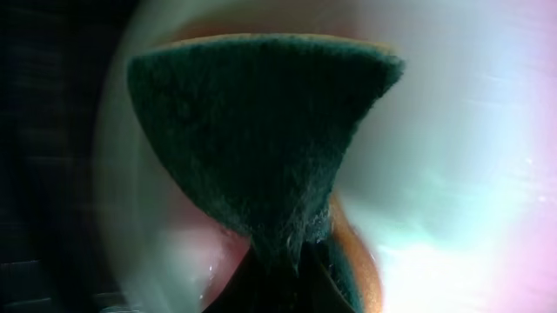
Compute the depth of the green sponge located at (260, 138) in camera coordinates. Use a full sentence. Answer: The distance between the camera and the green sponge located at (260, 138) comes out to 9 centimetres.
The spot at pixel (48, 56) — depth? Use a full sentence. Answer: The z-distance from the camera to the spot at pixel (48, 56) is 9 centimetres.
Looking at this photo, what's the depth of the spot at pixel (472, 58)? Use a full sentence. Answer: The z-distance from the camera to the spot at pixel (472, 58) is 9 centimetres.
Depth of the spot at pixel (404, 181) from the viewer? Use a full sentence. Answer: Along the camera's viewing axis, the spot at pixel (404, 181) is 10 centimetres out.
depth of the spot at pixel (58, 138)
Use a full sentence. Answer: From the lens, the spot at pixel (58, 138) is about 10 centimetres away.
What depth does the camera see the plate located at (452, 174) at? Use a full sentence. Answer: The estimated depth of the plate located at (452, 174) from the camera is 10 centimetres.
